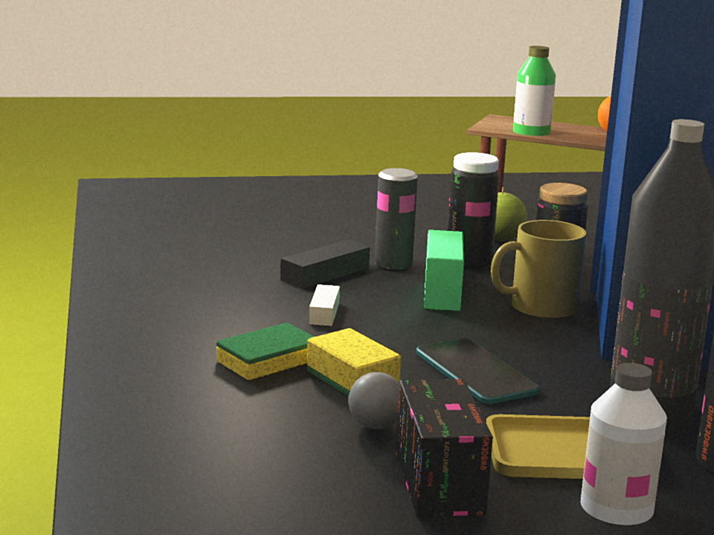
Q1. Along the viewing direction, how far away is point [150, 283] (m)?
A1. It's about 1.57m away.

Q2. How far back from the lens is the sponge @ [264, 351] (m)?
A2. It's roughly 1.32m from the lens.

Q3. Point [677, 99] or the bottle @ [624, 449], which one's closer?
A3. The bottle @ [624, 449] is nearer.

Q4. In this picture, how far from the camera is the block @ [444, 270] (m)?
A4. It's roughly 1.50m from the lens.

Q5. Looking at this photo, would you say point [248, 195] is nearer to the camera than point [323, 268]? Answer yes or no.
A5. No

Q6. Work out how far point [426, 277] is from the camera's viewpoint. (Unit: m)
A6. I'd say 1.51m.

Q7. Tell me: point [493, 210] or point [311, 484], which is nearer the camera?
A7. Point [311, 484] is in front.

